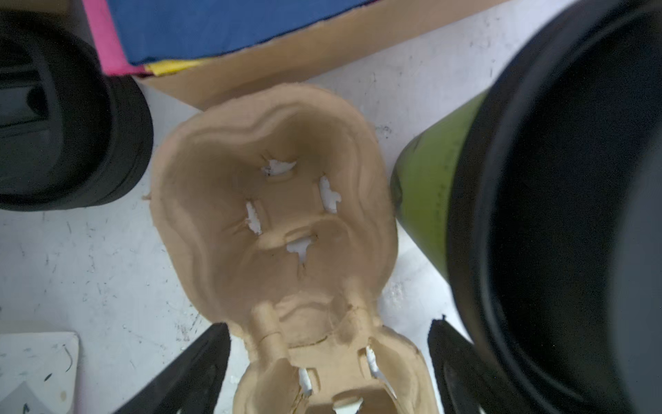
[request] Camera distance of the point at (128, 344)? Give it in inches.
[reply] ~6.3in
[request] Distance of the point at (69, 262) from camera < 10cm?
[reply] nope
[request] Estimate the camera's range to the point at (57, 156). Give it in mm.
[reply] ~105mm
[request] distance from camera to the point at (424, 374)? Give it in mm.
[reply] ~109mm
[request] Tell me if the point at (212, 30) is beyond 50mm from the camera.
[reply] yep
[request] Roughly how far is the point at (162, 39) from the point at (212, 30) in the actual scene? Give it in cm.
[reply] ~1.8cm
